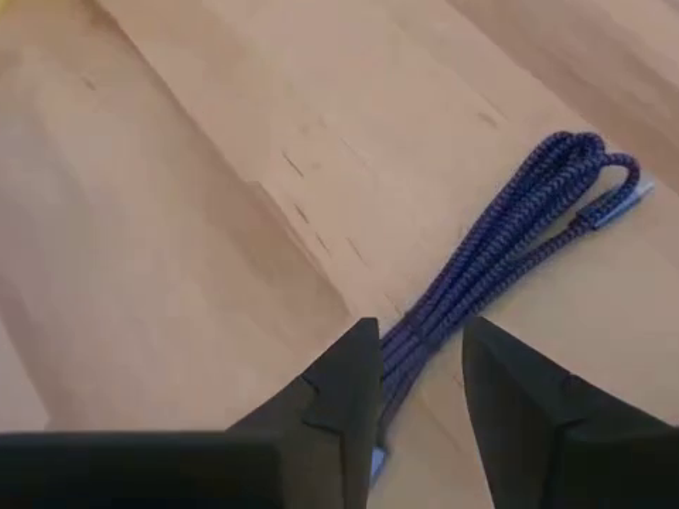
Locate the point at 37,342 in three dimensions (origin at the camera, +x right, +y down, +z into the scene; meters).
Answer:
(-0.143, 0.042, 0.230)

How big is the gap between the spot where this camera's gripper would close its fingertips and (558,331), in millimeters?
69

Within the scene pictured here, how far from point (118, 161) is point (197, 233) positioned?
61 millimetres

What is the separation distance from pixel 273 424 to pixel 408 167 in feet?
0.447

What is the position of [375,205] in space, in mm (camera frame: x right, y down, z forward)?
(15, -19, 181)

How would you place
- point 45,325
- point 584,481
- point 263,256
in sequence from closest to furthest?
point 584,481 → point 263,256 → point 45,325

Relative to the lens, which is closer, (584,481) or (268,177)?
(584,481)

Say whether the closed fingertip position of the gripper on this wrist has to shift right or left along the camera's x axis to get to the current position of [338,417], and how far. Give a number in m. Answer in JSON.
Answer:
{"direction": "left", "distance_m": 0.020}

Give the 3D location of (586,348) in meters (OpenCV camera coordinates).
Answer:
(0.082, 0.031, 0.146)

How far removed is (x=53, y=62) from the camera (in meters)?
0.259

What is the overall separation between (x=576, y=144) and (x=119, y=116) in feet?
0.685

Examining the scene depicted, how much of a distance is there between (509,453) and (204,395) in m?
0.148

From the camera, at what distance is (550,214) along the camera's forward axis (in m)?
0.147

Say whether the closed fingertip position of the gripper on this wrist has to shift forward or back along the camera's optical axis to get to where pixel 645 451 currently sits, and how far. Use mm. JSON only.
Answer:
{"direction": "back", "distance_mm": 65}

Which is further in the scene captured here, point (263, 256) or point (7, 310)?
point (7, 310)

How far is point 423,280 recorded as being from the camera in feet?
0.555

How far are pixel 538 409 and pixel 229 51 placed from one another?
209mm

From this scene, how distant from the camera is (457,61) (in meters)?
0.178

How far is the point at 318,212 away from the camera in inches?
7.43

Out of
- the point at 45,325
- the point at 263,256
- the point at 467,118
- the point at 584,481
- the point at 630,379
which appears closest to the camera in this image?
the point at 584,481

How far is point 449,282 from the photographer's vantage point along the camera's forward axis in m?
0.156

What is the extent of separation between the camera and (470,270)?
0.504 feet

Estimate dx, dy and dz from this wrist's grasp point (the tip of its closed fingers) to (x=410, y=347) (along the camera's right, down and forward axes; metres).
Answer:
(0.005, 0.013, 0.049)

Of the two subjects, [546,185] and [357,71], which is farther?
[357,71]

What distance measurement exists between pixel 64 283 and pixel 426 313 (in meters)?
0.176

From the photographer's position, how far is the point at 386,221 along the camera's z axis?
0.584ft

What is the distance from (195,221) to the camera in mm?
209
